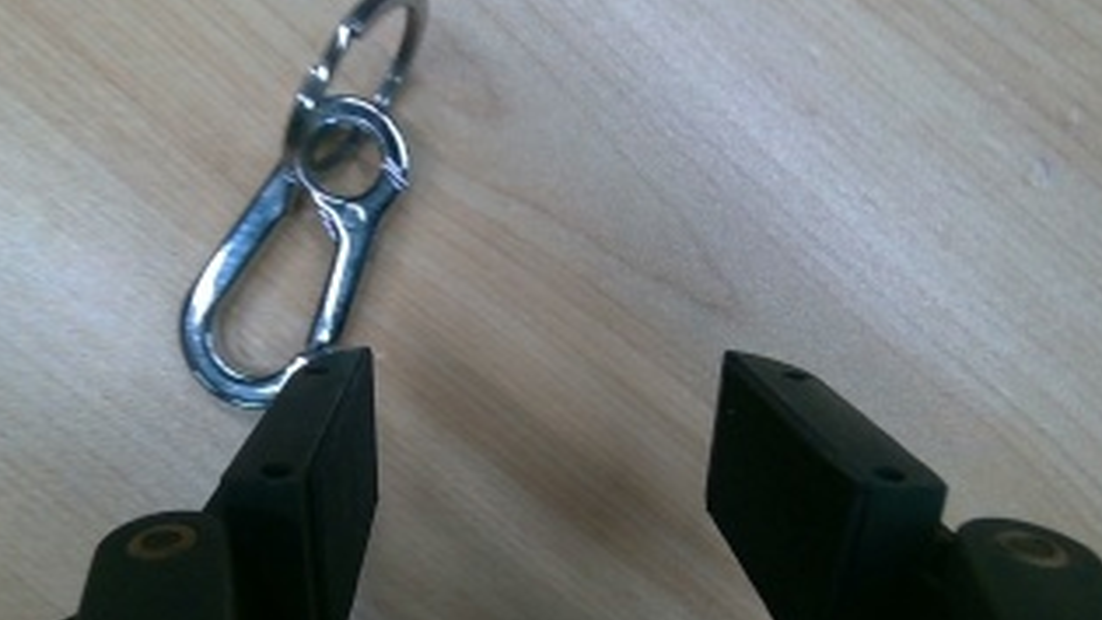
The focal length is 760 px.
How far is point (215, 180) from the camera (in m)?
0.116
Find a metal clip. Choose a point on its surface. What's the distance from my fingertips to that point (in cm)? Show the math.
Where the fingertips would meet: pixel (541, 425), depth ~ 11.2 cm
Metal clip: pixel (327, 117), depth ~ 11.3 cm
Ahead = object depth - fingertip depth = 11.3 - 11.2 = 0.1 cm
Right of the fingertips ~ -3.2 cm
Down from the fingertips ~ -4.6 cm
Straight-line distance = sqrt(ahead**2 + right**2 + down**2) = sqrt(0.1**2 + (-3.2)**2 + (-4.6)**2) = 5.6 cm
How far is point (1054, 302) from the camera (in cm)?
12.2
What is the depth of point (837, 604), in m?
0.073
